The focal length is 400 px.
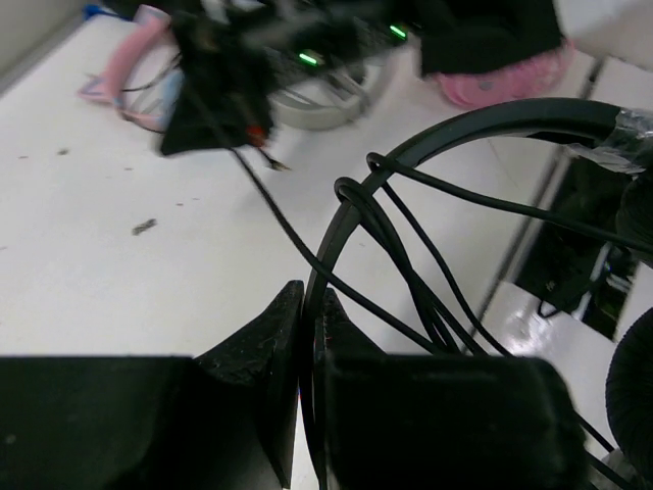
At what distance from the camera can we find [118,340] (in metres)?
0.430

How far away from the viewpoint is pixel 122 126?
1.766 feet

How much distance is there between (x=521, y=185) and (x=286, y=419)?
504mm

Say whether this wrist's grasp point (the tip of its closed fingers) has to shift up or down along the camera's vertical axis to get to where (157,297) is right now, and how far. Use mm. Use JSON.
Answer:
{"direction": "down", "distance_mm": 38}

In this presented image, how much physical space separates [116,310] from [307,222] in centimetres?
23.7

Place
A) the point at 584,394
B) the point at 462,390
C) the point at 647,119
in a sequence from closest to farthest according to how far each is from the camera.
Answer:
the point at 462,390, the point at 647,119, the point at 584,394

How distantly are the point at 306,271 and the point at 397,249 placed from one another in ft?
1.121

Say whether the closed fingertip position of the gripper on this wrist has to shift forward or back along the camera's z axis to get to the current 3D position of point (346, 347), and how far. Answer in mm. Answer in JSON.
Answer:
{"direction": "back", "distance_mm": 65}

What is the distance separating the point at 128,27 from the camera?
60.9 centimetres

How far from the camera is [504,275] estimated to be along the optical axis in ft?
1.494

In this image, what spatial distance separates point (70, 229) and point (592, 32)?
0.748 m

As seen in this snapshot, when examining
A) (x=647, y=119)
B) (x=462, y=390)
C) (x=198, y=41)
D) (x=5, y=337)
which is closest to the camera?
(x=462, y=390)

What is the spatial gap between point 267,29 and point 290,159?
0.274m

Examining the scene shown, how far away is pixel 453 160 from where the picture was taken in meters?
0.515

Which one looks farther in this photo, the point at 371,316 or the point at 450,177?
the point at 450,177

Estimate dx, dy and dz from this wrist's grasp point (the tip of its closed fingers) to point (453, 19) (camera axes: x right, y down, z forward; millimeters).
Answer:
(76, -143, 69)

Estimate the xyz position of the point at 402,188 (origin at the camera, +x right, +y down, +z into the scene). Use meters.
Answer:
(0.095, -0.075, 0.501)

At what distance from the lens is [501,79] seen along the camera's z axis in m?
0.487

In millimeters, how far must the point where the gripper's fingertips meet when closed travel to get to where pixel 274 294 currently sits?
306

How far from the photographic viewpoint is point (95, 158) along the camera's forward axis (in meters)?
0.519

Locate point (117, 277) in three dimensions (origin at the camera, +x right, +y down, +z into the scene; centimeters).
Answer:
(-24.0, 3.3, 45.7)

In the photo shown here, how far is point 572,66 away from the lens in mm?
576

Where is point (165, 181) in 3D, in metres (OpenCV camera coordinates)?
(-0.203, -0.085, 0.505)

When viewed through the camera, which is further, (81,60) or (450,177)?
(81,60)

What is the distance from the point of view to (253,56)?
0.814ft

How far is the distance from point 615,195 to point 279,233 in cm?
34.5

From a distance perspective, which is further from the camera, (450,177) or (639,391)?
(450,177)
